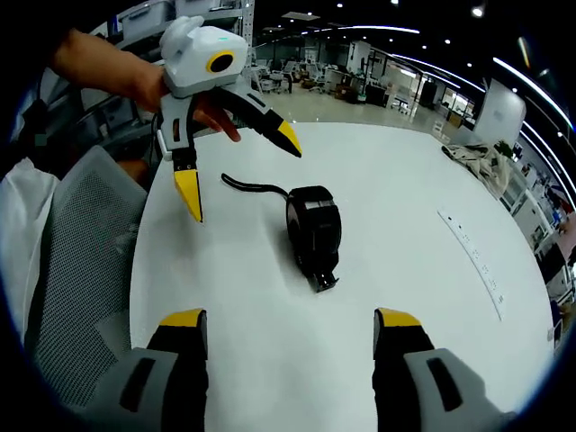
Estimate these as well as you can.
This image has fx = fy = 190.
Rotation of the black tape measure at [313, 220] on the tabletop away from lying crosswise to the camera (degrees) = 53
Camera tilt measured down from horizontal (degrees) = 48
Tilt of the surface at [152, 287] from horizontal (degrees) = 0
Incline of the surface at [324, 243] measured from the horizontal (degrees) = 66
